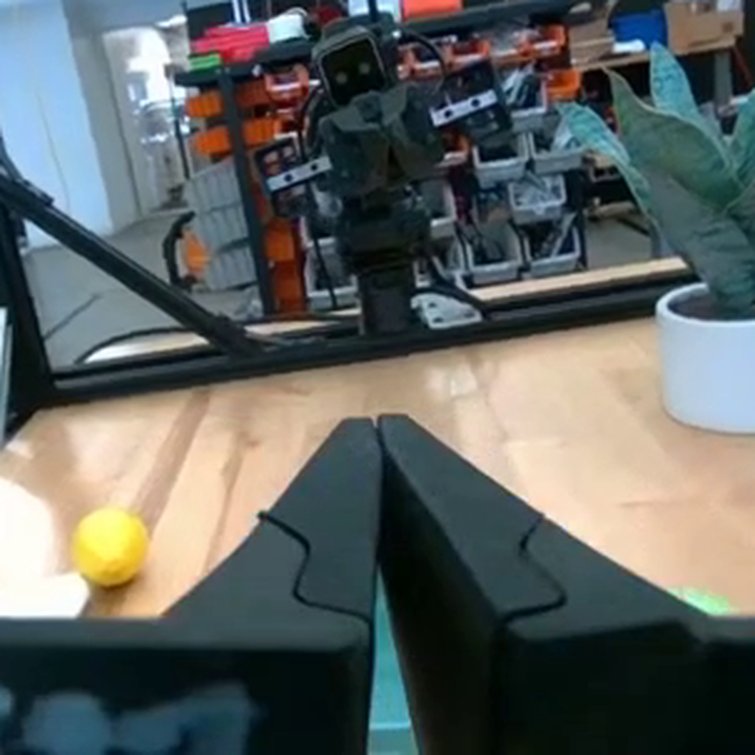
**Panning which way, left or right, would carry the lemon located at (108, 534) out of view before it ever reaches the centre?**
right

**Which way, left or right, should you tell someone standing behind the camera and facing the same way to turn so the plant is straight ahead?**
right

**To help someone find the plant, should I tell them to look right of the lemon in the image?**
yes

**Once the picture is rotated 180 degrees, which would have the smaller top-origin y pixel value, the plant or the lemon?**
the lemon

